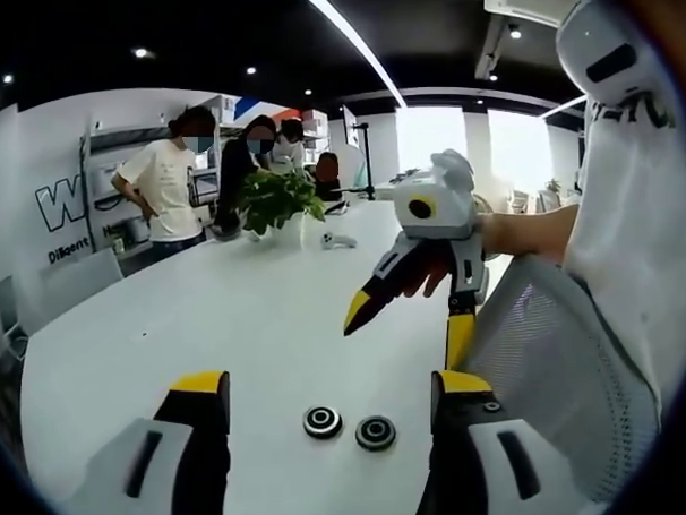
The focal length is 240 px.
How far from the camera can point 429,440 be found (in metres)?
0.20

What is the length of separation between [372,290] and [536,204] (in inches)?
193.19

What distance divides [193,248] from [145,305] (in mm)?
607

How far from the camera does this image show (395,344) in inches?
14.35

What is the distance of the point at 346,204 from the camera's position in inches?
67.94

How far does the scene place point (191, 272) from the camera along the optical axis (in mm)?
738

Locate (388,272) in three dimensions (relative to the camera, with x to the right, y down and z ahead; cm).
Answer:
(4.8, 1.5, 24.8)

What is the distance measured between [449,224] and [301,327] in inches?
12.85

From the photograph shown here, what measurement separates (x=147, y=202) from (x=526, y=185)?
20.143 ft

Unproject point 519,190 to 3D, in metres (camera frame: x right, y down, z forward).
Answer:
(3.588, -1.393, 3.767)

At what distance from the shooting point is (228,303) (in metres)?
0.52

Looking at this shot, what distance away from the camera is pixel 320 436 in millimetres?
209

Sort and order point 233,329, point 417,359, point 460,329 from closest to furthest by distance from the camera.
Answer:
point 460,329
point 417,359
point 233,329

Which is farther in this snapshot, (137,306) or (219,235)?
(219,235)

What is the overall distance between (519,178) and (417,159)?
2460 mm

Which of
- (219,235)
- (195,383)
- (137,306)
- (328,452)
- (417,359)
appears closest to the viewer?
(195,383)

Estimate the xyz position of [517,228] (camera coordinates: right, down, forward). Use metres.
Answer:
(0.227, -0.040, 0.249)

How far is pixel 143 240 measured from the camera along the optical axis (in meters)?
1.70

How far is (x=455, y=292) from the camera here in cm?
19.2

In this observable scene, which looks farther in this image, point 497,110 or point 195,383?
point 497,110

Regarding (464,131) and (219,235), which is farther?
(464,131)

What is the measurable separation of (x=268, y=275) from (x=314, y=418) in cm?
50.0

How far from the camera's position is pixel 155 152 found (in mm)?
887
